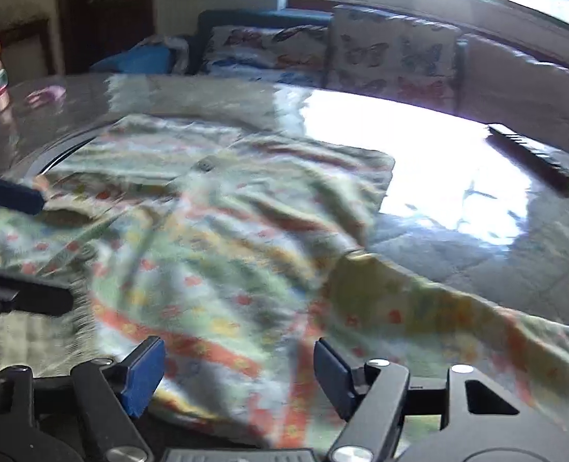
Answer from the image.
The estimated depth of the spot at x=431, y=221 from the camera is 315 mm.
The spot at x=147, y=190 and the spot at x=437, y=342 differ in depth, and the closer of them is the spot at x=437, y=342.
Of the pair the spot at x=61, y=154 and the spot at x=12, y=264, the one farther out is the spot at x=61, y=154.
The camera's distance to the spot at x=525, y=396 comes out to 175 mm.
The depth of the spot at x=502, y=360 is 196 mm.
